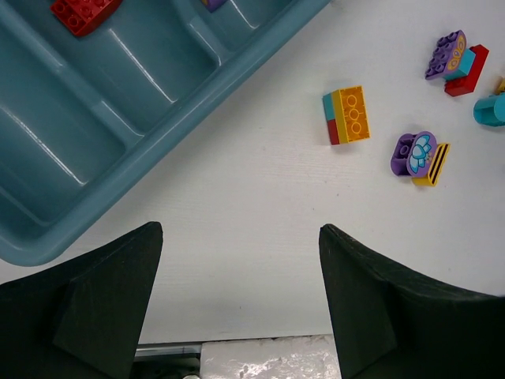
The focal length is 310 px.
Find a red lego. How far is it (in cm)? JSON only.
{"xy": [461, 86], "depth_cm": 41.8}
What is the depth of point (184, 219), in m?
0.360
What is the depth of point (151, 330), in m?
0.360
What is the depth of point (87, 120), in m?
0.307
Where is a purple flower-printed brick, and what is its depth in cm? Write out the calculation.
Location: (447, 54)
Endpoints: (439, 77), (456, 32)
Size in pixels = √((456 - 439)² + (77 - 32)²) = 48 px
True size ≈ 6.3 cm
Distance = focal length · true size / size in pixels = 310 · 6.3 / 48 = 40.7 cm
